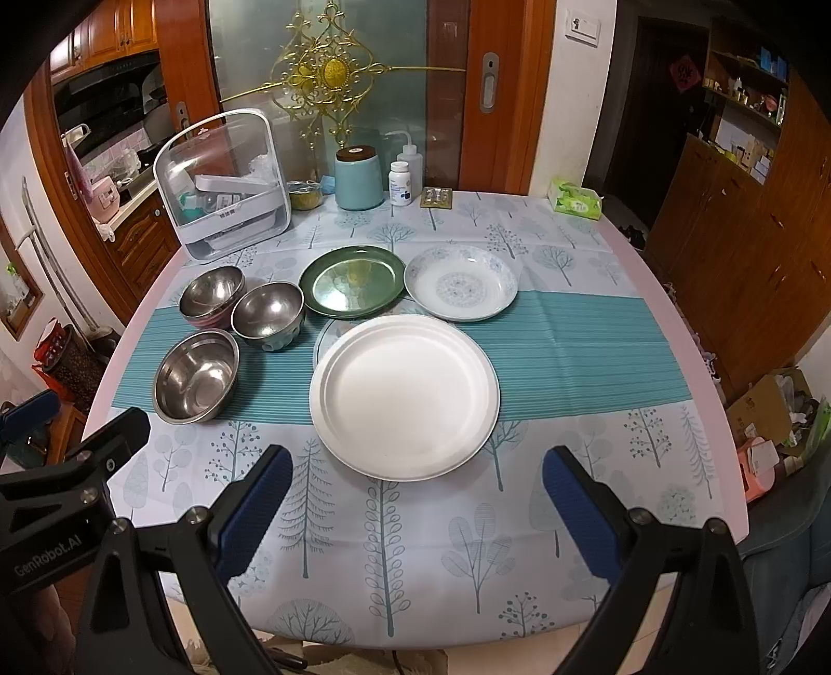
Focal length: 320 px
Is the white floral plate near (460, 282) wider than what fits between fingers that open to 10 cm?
Yes
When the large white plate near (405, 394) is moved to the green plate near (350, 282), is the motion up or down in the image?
Up
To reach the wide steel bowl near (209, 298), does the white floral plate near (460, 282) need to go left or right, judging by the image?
Left
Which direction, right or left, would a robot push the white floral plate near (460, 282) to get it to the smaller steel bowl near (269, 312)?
Left
